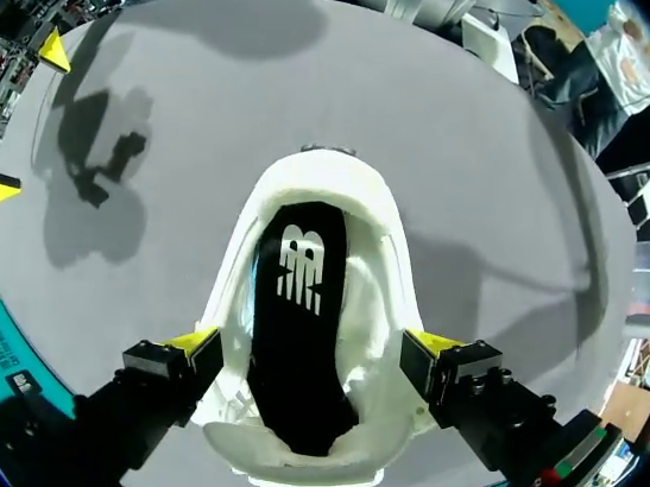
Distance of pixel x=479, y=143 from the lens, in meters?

Depth: 0.211 m.

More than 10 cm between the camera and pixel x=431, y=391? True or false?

false

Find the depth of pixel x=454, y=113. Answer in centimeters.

I'd estimate 21.0 cm.

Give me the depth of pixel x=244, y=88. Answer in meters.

I'd estimate 0.195 m.

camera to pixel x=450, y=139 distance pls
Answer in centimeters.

I'd estimate 20.8 cm.

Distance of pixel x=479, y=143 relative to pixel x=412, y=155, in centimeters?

8.7 cm or so.

